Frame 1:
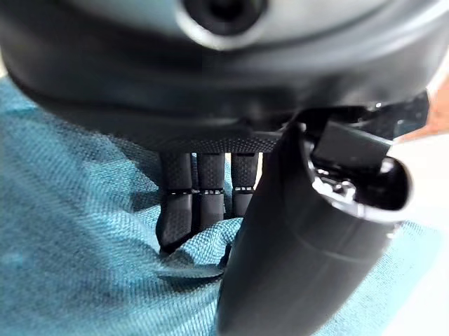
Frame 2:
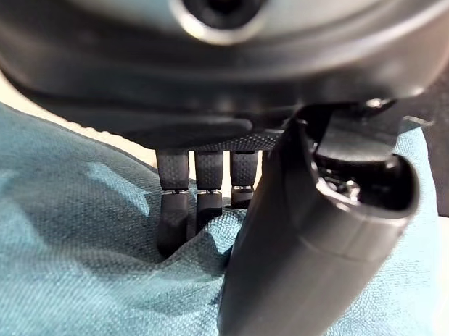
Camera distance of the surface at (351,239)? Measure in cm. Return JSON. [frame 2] {"estimate_cm": 5.3}
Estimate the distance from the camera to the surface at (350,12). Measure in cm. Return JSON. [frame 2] {"estimate_cm": 4.4}
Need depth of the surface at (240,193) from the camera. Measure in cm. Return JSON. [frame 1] {"estimate_cm": 12.2}
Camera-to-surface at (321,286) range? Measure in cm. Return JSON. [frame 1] {"estimate_cm": 6.7}
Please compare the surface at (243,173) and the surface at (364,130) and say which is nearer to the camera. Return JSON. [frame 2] {"estimate": "surface at (364,130)"}
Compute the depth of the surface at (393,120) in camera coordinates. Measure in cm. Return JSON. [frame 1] {"estimate_cm": 7.0}
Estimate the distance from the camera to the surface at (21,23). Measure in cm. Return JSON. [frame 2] {"estimate_cm": 5.0}
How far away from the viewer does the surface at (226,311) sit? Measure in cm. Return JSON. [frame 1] {"estimate_cm": 9.3}
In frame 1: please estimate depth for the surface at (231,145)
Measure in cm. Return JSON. {"estimate_cm": 9.2}
